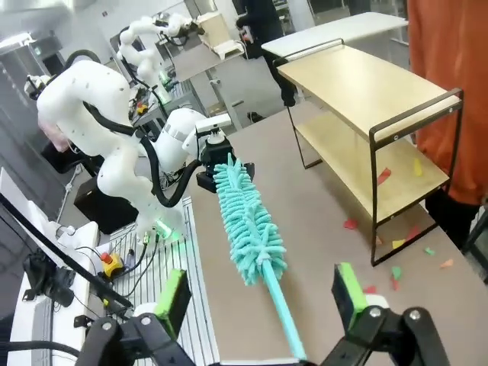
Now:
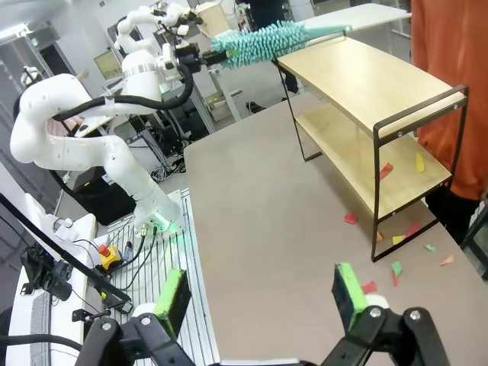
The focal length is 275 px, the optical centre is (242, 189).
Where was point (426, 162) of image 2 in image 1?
[424, 166]
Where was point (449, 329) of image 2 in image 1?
[450, 331]
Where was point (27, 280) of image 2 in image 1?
[29, 287]
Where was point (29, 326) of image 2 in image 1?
[30, 332]
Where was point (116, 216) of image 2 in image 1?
[118, 225]
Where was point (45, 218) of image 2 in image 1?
[48, 225]
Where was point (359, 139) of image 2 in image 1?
[358, 146]
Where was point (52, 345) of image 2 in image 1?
[53, 351]
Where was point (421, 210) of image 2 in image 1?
[420, 215]
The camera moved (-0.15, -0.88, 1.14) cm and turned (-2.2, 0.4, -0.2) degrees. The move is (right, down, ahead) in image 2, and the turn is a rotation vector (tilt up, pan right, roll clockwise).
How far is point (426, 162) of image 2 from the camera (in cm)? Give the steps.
In image 1: (424, 166)
Lens distortion: too large to triangulate
Depth by eye ≈ 48.0 cm
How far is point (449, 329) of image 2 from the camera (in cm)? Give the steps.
In image 1: (450, 331)
Lens distortion: too large to triangulate
Depth by eye ≈ 38.0 cm
